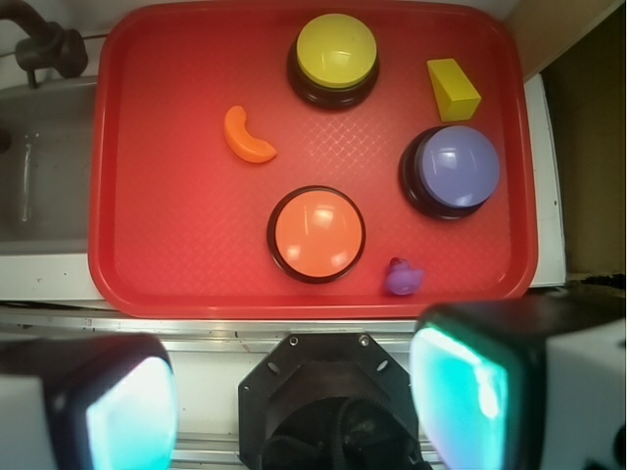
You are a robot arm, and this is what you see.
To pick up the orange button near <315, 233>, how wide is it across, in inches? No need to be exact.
3in
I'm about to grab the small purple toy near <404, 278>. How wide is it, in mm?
33mm
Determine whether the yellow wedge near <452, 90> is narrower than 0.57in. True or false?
False
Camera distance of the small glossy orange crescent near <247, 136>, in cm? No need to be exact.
30cm
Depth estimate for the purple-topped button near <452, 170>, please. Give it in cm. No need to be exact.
28cm
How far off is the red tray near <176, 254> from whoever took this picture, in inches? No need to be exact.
12in
